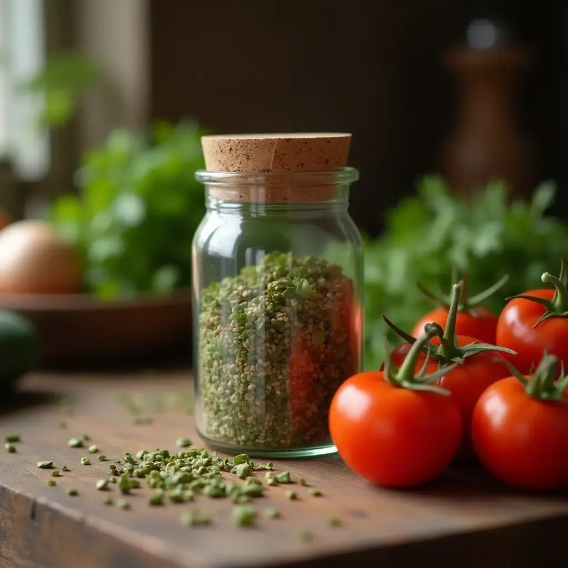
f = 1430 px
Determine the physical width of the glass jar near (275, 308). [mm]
62mm
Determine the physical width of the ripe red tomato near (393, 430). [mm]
44mm
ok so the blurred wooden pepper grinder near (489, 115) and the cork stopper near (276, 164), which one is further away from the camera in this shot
The blurred wooden pepper grinder
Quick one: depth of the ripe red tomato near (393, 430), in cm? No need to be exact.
48cm
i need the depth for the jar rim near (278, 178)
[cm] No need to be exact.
53cm
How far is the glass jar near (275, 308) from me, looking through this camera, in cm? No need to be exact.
53cm
